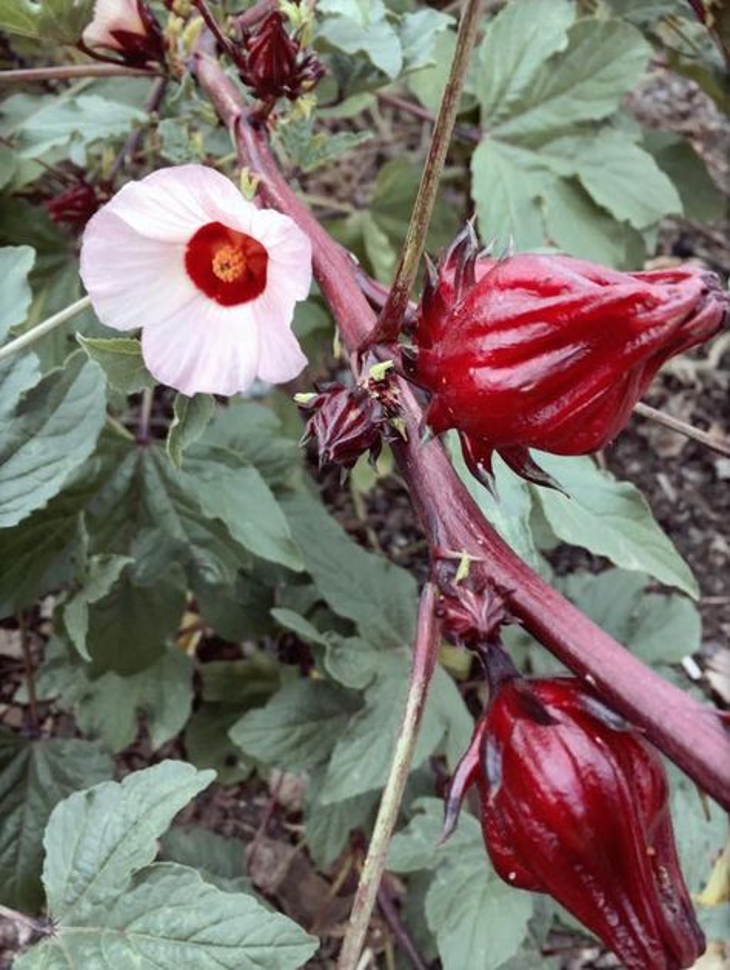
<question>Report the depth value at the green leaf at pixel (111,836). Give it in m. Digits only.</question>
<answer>0.454</answer>
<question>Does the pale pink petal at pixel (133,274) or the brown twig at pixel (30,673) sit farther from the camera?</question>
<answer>brown twig</answer>
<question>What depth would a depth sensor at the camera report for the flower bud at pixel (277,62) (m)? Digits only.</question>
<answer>0.458</answer>
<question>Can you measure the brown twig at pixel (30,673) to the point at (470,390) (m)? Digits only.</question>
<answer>0.276</answer>
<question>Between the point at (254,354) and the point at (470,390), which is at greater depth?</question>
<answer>point at (254,354)</answer>
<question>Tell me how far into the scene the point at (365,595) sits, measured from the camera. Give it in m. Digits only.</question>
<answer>0.604</answer>
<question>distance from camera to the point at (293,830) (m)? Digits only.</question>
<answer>0.683</answer>
